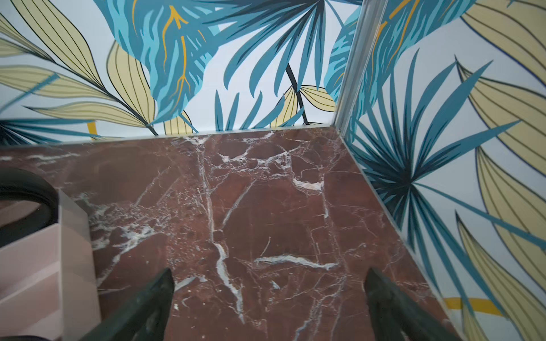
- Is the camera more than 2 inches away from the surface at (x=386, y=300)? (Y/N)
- Y.
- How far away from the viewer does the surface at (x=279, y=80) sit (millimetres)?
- 496 millimetres.
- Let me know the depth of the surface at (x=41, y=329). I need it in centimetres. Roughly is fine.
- 24 centimetres.
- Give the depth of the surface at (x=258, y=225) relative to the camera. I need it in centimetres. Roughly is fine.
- 34 centimetres.
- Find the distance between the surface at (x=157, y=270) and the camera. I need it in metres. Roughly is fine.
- 0.29 metres.
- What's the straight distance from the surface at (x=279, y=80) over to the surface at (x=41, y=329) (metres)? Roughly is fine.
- 0.57 metres.
